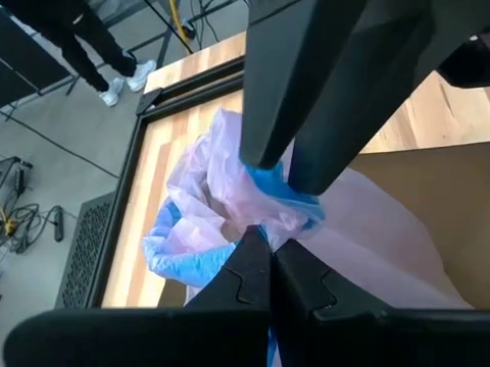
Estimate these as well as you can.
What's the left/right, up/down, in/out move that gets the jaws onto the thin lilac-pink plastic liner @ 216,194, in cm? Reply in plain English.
Travel 1.9 centimeters left, 1.1 centimeters up and 1.6 centimeters forward.
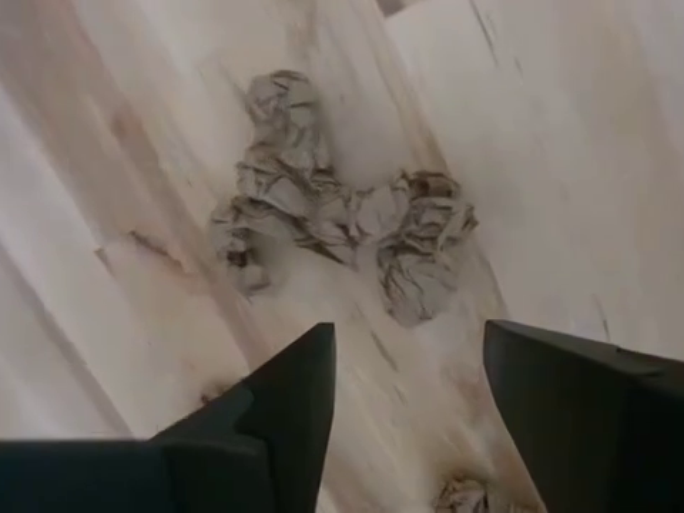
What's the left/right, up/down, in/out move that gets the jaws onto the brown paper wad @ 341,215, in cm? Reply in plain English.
Travel 2.1 centimeters left, 0.1 centimeters up and 10.7 centimeters forward.
